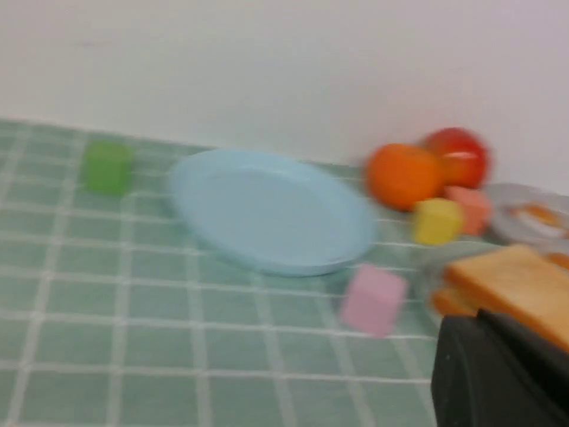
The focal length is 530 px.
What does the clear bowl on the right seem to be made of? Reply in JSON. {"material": "glass"}
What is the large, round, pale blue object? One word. Plate
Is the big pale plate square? No, it's round.
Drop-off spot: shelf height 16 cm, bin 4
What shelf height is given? 16 cm
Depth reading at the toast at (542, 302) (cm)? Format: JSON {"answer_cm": 37.5}
